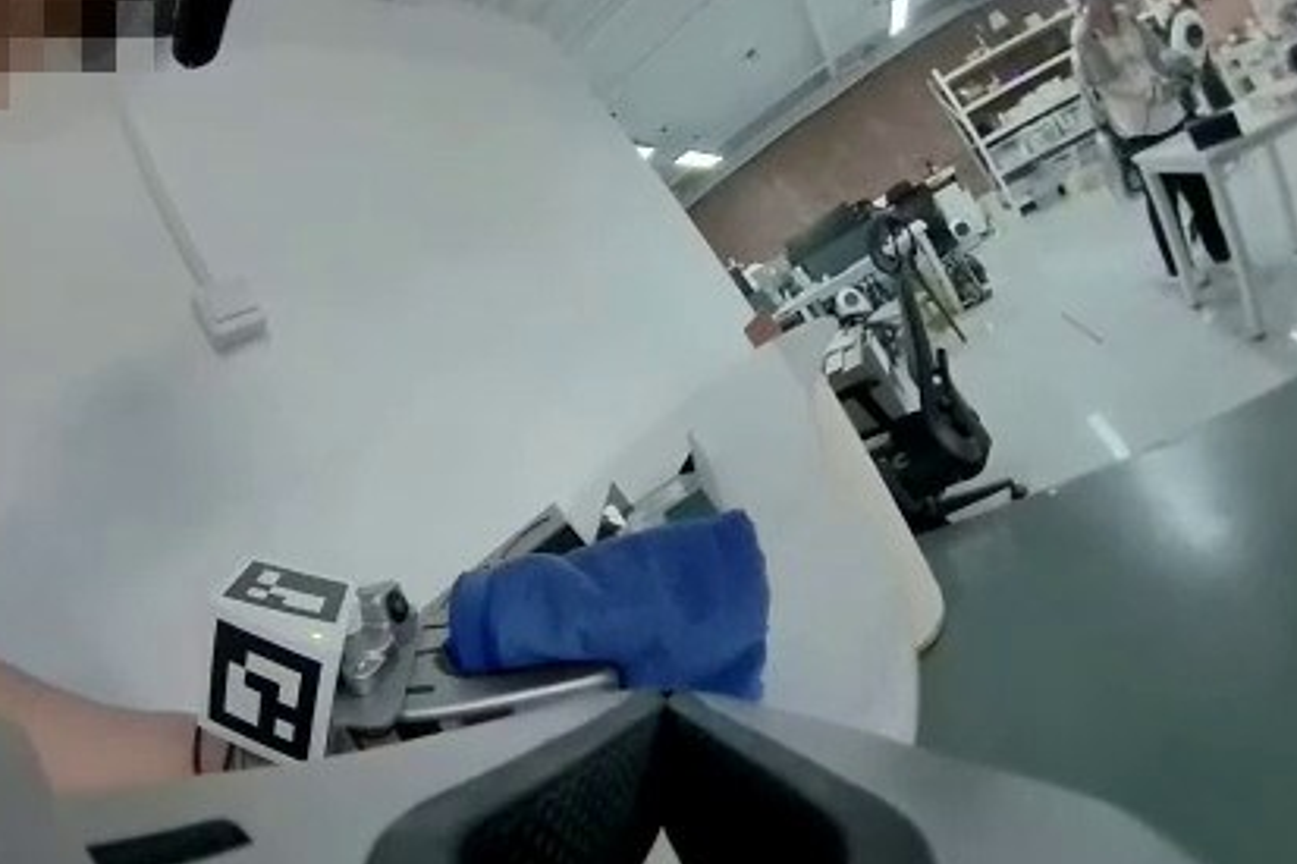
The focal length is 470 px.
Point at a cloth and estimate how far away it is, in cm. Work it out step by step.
Pixel: (670, 604)
Opposite edges: (458, 580), (768, 608)
Span in pixels = √((768 − 458)² + (608 − 580)²) = 311 px
Physical span ≈ 16.2 cm
Distance from the camera = focal length × physical span ÷ span in pixels = 470 × 16.2 ÷ 311 = 24.5 cm
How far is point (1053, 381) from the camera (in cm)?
189.9
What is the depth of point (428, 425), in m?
0.745
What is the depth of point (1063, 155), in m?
3.515
